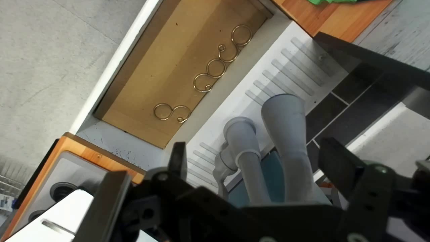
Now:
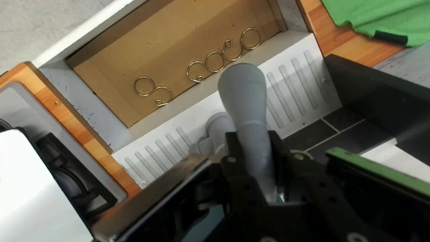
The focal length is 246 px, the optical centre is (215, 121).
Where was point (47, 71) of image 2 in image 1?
[82, 133]
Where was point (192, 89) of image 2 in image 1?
[204, 99]
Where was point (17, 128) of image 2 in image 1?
[79, 188]
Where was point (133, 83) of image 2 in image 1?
[152, 113]
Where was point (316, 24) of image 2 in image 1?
[294, 11]
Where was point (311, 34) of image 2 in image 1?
[293, 21]
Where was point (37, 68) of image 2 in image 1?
[74, 134]
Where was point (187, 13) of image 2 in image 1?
[175, 37]
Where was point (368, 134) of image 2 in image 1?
[376, 102]
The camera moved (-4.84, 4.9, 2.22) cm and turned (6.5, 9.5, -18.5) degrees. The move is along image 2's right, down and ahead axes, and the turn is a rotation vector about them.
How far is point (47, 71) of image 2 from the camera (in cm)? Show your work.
In image 1: (82, 133)
Lens distortion: small
With the camera's turn undone = (82, 133) rotated by (-6.5, -9.5, 18.5) degrees = (23, 109)
Shift in y = 109 - 71 = 38 px
Pixels from centre = 109 - 121 = -12 px
Depth = (focal length * move down - pixels from centre * move ahead) / shift = (246 * 4.9 - (-12) * 2.22) / 38 = (1205.4 - (-26.64)) / 38 = 1232.04 / 38 = 32.4 cm
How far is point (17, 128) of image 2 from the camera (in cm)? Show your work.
In image 1: (79, 188)
Lens distortion: small
With the camera's turn undone = (79, 188) rotated by (-6.5, -9.5, 18.5) degrees = (-7, 167)
Shift in y = 167 - 128 = 39 px
Pixels from centre = 167 - 121 = 46 px
Depth = (focal length * move down - pixels from centre * move ahead) / shift = (246 * 4.9 - 46 * 2.22) / 39 = (1205.4 - 102.12) / 39 = 1103.28 / 39 = 28.3 cm
